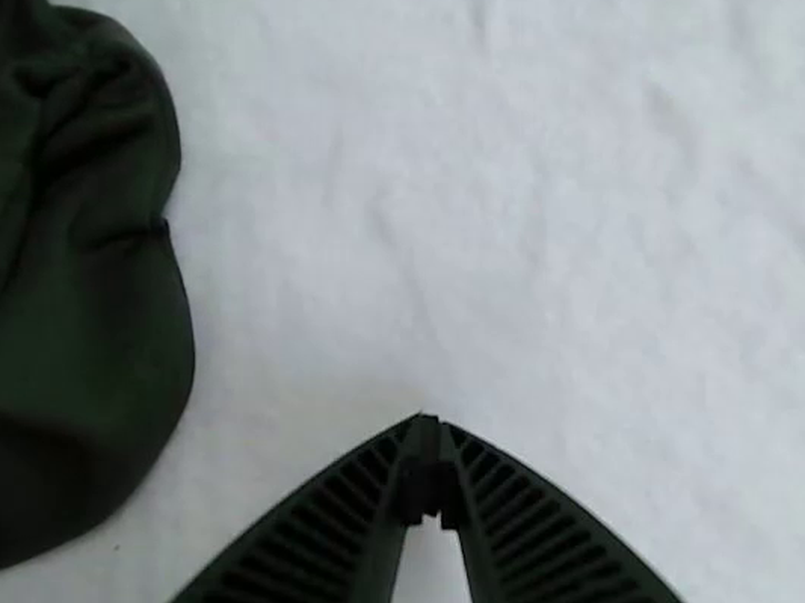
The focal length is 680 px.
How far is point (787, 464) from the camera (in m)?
0.128
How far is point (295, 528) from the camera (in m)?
0.096
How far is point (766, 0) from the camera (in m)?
0.127
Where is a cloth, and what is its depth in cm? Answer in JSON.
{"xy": [91, 351], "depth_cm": 12.1}
